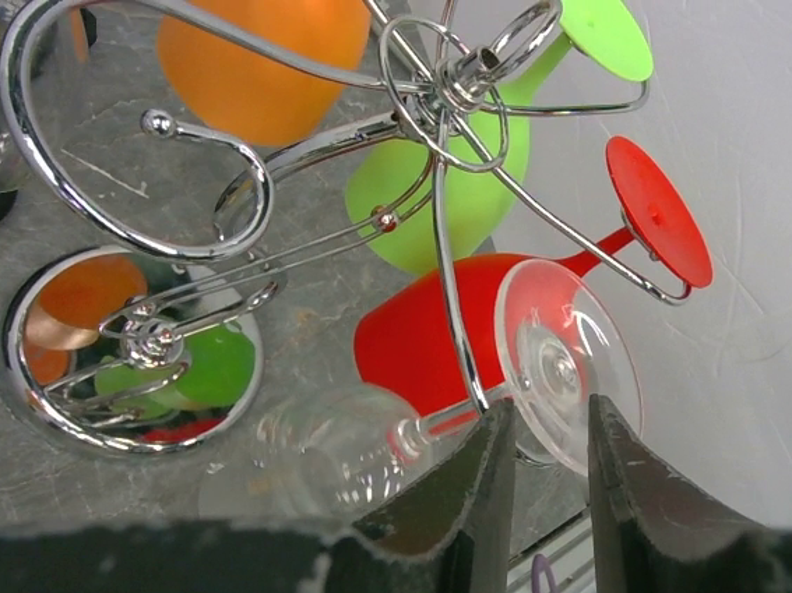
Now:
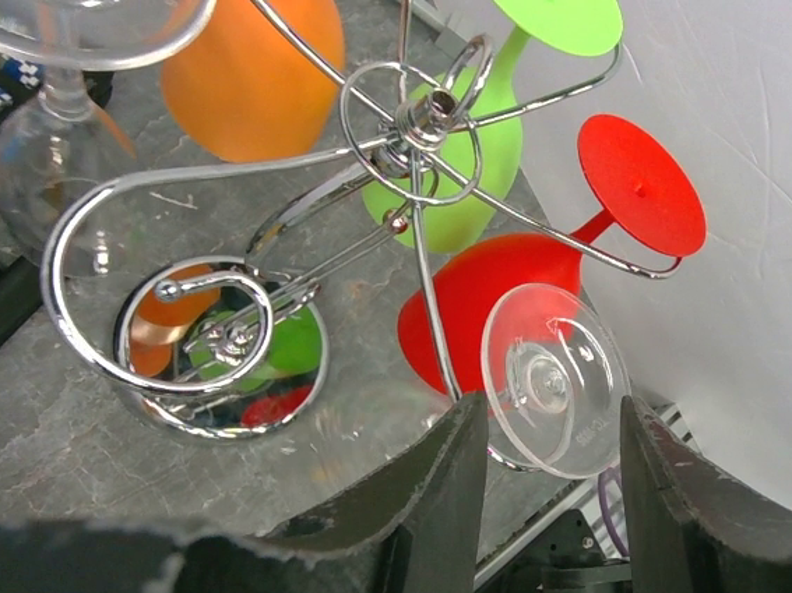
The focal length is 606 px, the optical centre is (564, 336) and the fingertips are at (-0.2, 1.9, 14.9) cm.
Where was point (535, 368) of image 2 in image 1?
[545, 355]
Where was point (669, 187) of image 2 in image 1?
[680, 223]
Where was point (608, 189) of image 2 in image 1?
[632, 203]
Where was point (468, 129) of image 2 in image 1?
[498, 111]
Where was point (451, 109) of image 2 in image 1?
[497, 64]
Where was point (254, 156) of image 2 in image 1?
[243, 128]
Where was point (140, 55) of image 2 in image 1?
out of view
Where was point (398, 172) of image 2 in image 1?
[424, 128]
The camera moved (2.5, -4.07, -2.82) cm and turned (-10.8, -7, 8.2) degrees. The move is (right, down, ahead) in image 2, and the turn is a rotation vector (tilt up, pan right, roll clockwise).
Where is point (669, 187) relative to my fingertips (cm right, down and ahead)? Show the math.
Same point in image 1: (680, 223)
Lens distortion: small
Corrected for the turn = (680, 223) rotated by (10.8, 7, -8.2) degrees = (741, 71)
Parallax in y = 71 - 187 = -116 px
Pixels from centre = 71 - 336 = -265 px
Depth = (focal length × move down - pixels from centre × move ahead) / parallax = (606 × (-4.07) - (-265) × (-2.82)) / (-116) = (-2466.42 - 747.3) / (-116) = -3213.72 / (-116) = 27.7 cm
Right of the camera = (x - centre x) × depth / focal length = (669 - 564) × 27.7 / 606 = 4.8 cm
Down from the camera = (y - centre y) × depth / focal length = (187 - 336) × 27.7 / 606 = -6.8 cm
From the fingertips = (right, down, depth) - fingertips = (4.8, -6.8, 27.7) - (-0.2, 1.9, 14.9) = (5.0, -8.7, 12.8) cm
Between the fingers? no
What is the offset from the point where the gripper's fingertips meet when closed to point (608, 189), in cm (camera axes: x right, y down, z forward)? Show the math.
Same point in image 1: (632, 203)
Lens distortion: small
Corrected for the turn = (632, 203) rotated by (10.8, 7, -8.2) degrees = (685, 58)
Parallax in y = 58 - 189 = -131 px
Pixels from centre = 58 - 336 = -278 px
Depth = (focal length × move down - pixels from centre × move ahead) / parallax = (606 × (-4.07) - (-278) × (-2.82)) / (-131) = (-2466.42 - 783.96) / (-131) = -3250.38 / (-131) = 24.8 cm
Right of the camera = (x - centre x) × depth / focal length = (608 - 564) × 24.8 / 606 = 1.8 cm
Down from the camera = (y - centre y) × depth / focal length = (189 - 336) × 24.8 / 606 = -6.0 cm
From the fingertips = (right, down, depth) - fingertips = (1.8, -6.0, 24.8) - (-0.2, 1.9, 14.9) = (2.0, -7.9, 9.9) cm
Between the fingers? no
